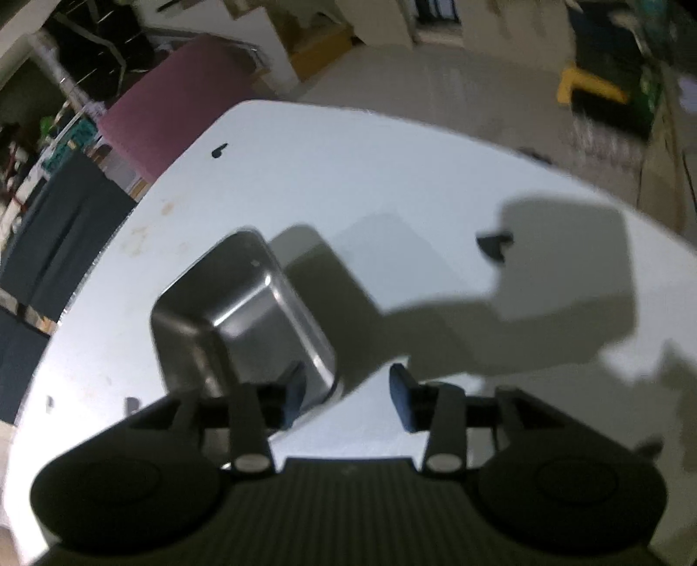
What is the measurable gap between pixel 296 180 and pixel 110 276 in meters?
0.264

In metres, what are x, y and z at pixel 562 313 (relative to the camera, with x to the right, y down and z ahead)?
(0.128, 0.010, 0.167)

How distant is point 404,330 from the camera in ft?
0.633

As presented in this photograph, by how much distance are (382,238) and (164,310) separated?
153 millimetres

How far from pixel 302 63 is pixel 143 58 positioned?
1.170m

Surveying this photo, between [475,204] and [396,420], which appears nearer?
[396,420]

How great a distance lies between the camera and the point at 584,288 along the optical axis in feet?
0.549

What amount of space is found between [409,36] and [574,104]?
4.573 ft

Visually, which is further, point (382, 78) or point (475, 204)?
point (382, 78)

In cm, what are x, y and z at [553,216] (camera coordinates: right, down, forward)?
(14.4, -5.8, 19.3)

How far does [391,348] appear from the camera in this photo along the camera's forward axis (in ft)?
0.625

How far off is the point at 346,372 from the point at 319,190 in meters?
0.156

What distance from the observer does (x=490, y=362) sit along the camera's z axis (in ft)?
0.556

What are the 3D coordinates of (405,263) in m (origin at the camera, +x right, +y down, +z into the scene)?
(0.036, -0.022, 0.211)

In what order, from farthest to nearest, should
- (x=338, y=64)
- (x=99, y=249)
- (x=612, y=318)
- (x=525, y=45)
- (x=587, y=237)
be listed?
(x=338, y=64), (x=525, y=45), (x=99, y=249), (x=587, y=237), (x=612, y=318)

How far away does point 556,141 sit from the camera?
1.049 m

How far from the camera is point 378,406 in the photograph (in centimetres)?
17.8

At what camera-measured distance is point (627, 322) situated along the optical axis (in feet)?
0.488

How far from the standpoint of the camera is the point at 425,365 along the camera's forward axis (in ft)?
0.592

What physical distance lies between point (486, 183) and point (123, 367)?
1.175ft

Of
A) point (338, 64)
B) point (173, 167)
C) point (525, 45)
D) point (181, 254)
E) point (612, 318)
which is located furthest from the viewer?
point (338, 64)

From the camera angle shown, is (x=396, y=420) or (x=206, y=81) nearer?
(x=396, y=420)

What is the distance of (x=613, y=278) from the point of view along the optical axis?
0.162 meters
